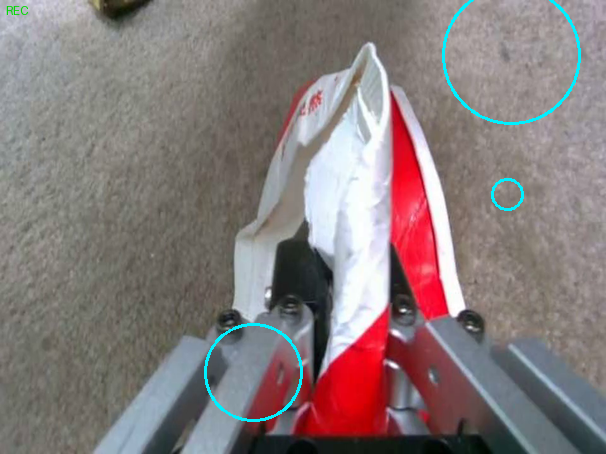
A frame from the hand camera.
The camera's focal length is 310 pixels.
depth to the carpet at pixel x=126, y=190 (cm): 17
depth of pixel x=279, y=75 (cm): 19
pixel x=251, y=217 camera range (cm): 15
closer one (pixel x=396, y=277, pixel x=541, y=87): pixel x=396, y=277
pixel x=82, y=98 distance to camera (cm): 21
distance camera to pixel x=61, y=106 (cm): 21
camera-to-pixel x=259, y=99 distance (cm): 19
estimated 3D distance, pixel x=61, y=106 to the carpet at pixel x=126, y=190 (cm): 9
